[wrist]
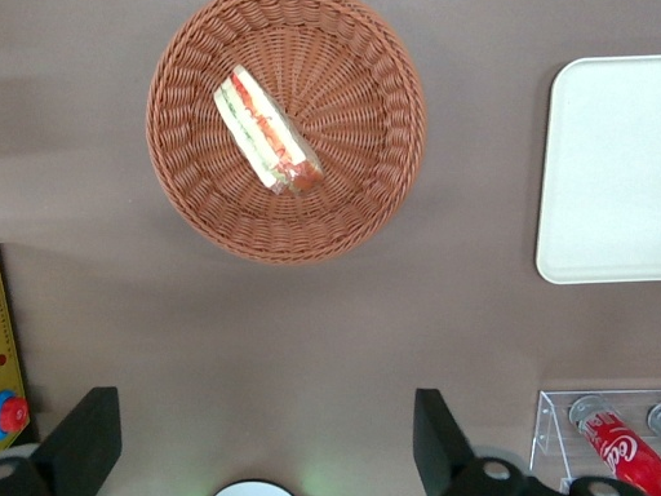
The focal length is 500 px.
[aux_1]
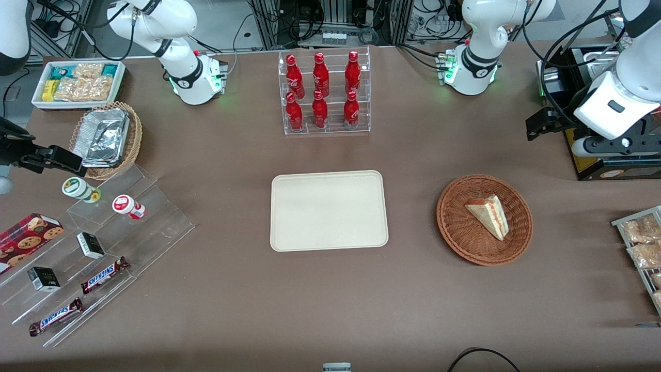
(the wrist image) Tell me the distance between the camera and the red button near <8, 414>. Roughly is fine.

61cm

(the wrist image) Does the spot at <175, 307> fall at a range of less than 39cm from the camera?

no

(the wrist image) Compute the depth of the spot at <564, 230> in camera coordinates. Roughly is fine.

62cm

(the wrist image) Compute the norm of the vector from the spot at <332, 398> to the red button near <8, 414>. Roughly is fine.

41cm

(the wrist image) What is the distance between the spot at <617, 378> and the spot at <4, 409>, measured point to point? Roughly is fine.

79cm

